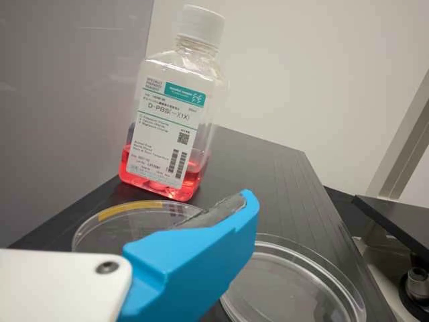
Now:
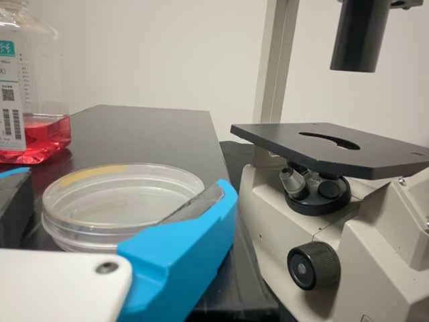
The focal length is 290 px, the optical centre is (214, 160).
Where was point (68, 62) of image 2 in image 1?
hidden
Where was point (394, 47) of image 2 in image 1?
out of view
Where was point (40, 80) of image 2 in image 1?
[208, 128]
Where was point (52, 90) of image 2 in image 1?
[211, 137]
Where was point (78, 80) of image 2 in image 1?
hidden
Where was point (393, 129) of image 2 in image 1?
out of view
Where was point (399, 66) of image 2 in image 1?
out of view
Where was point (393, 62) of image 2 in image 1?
out of view
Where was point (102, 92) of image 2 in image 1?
hidden
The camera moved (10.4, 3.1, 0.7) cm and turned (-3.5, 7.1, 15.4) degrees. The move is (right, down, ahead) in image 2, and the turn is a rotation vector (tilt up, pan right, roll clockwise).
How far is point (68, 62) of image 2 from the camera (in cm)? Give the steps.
Same point in image 1: hidden, so can't triangulate
Depth by eye ~ 97.5 cm
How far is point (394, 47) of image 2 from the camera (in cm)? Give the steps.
Same point in image 1: out of view, so can't triangulate
Depth by eye ~ 93.7 cm
